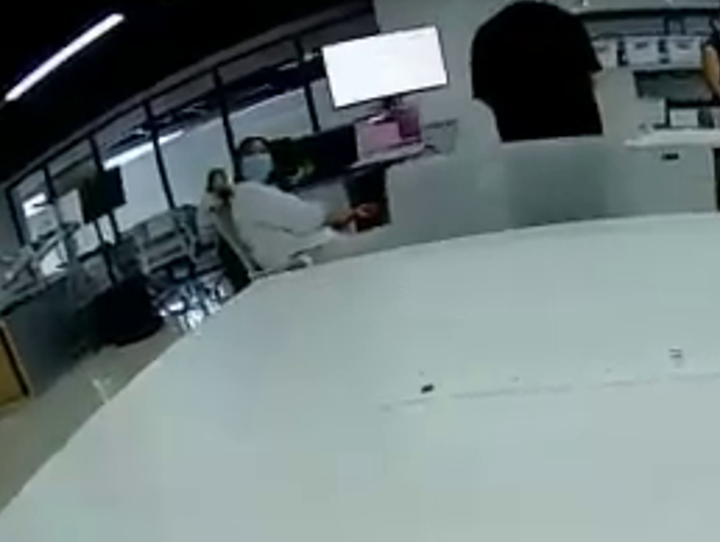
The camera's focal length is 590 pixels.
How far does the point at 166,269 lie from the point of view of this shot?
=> Roughly 519.8 cm from the viewpoint.
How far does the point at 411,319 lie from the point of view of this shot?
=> Roughly 68.3 cm from the viewpoint.
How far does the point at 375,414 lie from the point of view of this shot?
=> Roughly 47.4 cm from the viewpoint.
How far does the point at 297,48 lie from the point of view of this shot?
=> Roughly 528.4 cm from the viewpoint.
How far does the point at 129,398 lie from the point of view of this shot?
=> Roughly 75.7 cm from the viewpoint.
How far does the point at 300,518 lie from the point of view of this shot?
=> Roughly 36.1 cm from the viewpoint.
